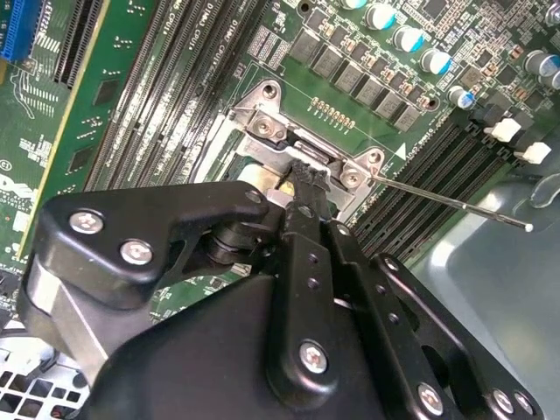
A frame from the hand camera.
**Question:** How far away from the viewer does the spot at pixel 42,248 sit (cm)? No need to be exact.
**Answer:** 7 centimetres or so.

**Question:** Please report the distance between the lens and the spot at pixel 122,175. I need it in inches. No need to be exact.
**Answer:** About 6 inches.

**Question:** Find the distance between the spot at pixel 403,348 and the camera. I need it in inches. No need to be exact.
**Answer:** It's about 3 inches away.

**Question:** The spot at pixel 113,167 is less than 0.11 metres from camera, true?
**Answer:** nope

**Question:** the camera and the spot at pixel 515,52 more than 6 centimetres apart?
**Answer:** yep

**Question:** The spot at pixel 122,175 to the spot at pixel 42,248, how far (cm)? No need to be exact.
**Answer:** About 9 centimetres, straight-line.

